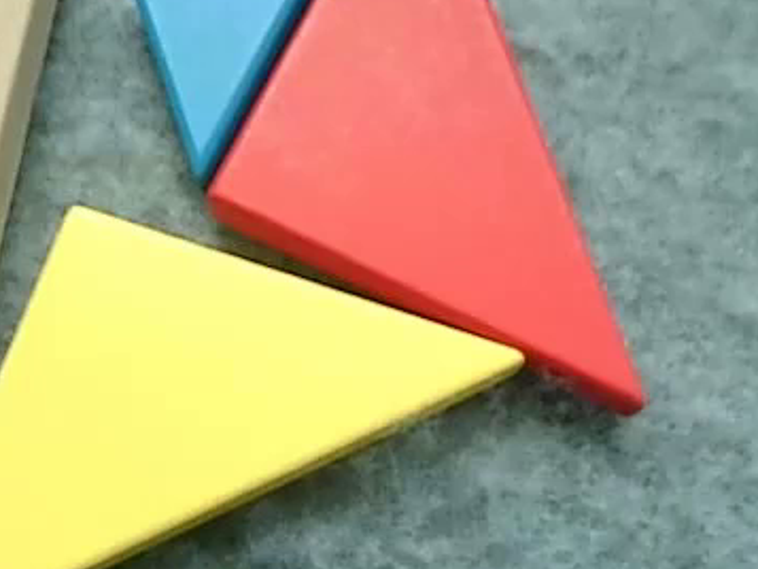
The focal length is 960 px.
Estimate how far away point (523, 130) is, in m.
0.137
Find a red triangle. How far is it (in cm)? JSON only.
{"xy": [389, 160], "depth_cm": 13.6}
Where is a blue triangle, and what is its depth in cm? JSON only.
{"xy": [224, 7], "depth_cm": 14.1}
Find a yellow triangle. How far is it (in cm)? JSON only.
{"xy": [177, 378], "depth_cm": 13.1}
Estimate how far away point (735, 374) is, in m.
0.142
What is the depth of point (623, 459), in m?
0.140
